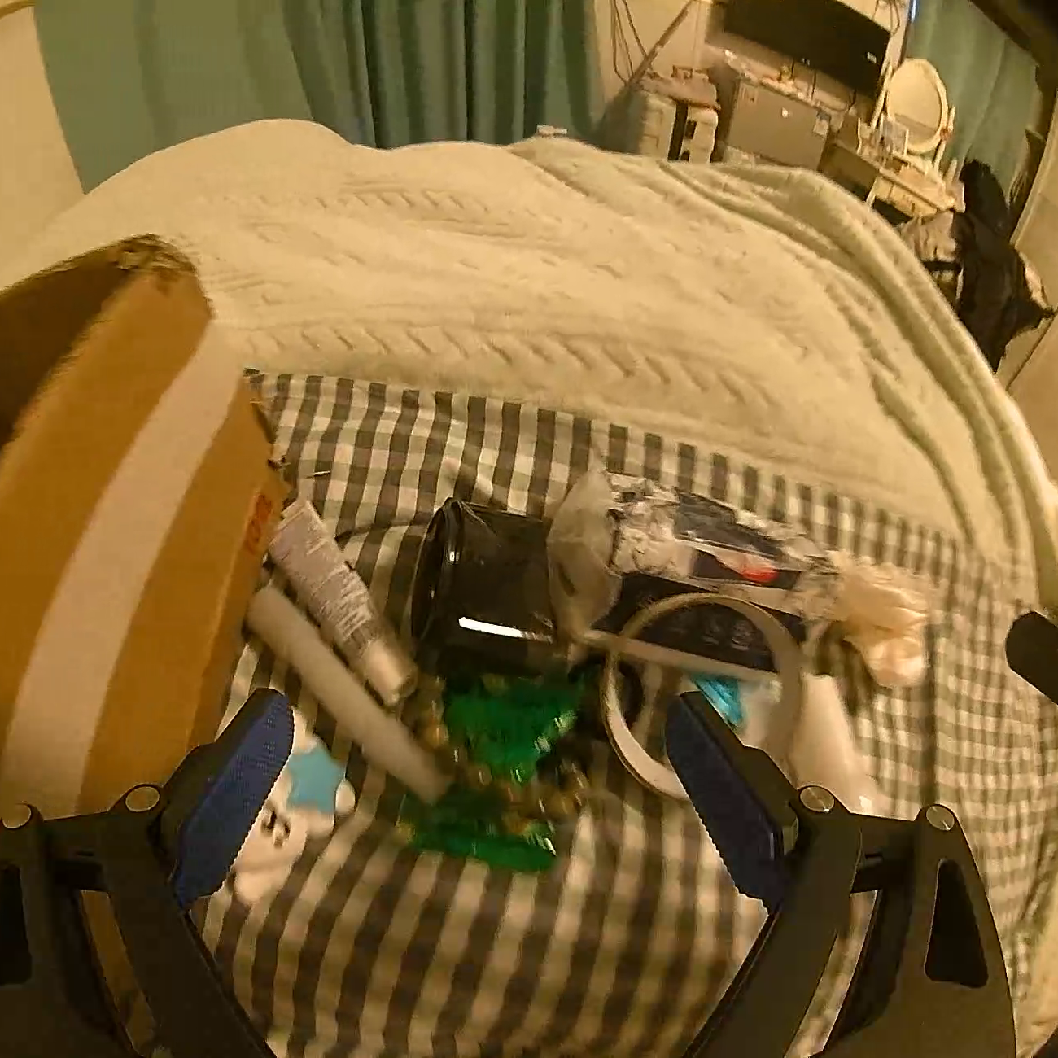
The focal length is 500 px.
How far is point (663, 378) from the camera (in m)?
0.246
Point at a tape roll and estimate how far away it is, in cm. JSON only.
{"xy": [617, 712], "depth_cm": 19.0}
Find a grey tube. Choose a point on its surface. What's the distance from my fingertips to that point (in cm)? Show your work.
Where the fingertips would meet: at (476, 686), depth ≈ 13.1 cm
Grey tube: at (334, 587), depth ≈ 20.7 cm
Forward = object depth - fingertip depth = 20.7 - 13.1 = 7.6 cm
Right of the fingertips ≈ -6.1 cm
Down from the fingertips ≈ -2.1 cm
Distance = √(forward² + right² + down²) = √(7.6² + (-6.1)² + (-2.1)²) = 10.0 cm
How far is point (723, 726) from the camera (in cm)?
8.8
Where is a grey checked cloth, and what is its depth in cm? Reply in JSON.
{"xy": [464, 920], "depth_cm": 14.0}
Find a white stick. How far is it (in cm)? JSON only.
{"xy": [351, 699], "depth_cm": 18.6}
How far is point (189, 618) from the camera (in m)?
0.149
